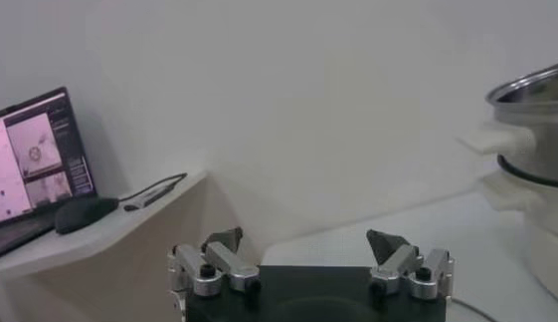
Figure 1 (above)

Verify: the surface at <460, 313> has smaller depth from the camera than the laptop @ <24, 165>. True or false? true
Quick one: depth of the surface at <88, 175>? around 74.0 centimetres
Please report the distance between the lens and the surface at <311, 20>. around 62.7 centimetres
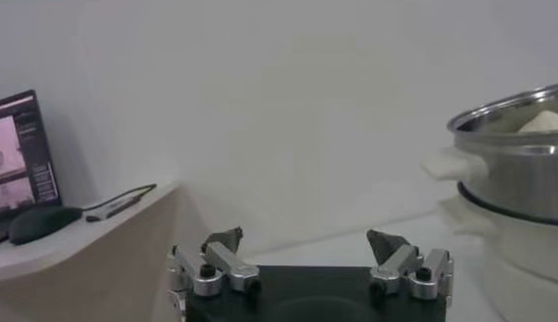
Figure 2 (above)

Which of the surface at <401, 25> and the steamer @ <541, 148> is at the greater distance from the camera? the surface at <401, 25>
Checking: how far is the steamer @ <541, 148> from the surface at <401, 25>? around 43.8 centimetres
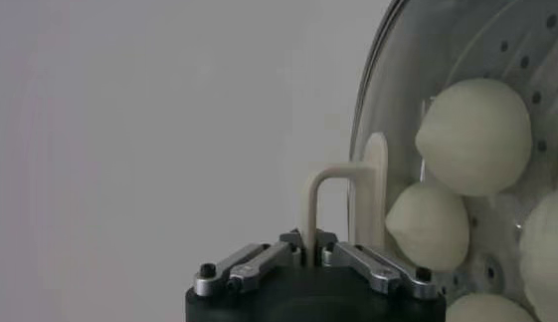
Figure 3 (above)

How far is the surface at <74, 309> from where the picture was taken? around 49.1 centimetres
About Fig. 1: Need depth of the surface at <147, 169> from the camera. around 77.2 centimetres
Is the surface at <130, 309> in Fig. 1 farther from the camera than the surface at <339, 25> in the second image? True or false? true
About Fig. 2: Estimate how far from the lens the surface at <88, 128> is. around 74.4 centimetres
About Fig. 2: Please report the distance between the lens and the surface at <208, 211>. around 73.4 centimetres
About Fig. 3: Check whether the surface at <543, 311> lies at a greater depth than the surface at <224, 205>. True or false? false
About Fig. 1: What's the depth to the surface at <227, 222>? around 75.9 centimetres
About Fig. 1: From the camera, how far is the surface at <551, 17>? around 54.3 centimetres
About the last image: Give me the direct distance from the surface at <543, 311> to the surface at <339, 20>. around 46.7 centimetres
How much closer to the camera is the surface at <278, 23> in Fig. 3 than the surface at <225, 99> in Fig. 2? 18.4 centimetres
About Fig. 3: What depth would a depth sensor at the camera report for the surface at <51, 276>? around 48.7 centimetres
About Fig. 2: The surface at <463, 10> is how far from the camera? around 57.9 centimetres
